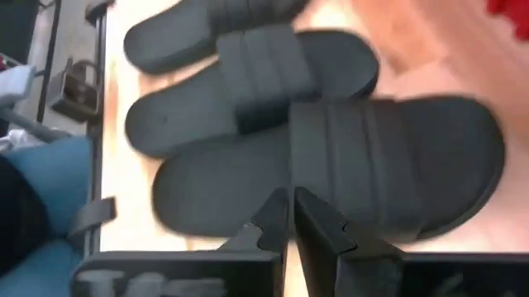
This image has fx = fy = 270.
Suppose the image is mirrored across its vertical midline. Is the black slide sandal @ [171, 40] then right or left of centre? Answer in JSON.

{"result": "right"}

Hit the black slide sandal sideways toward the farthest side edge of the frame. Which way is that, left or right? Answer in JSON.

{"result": "right"}

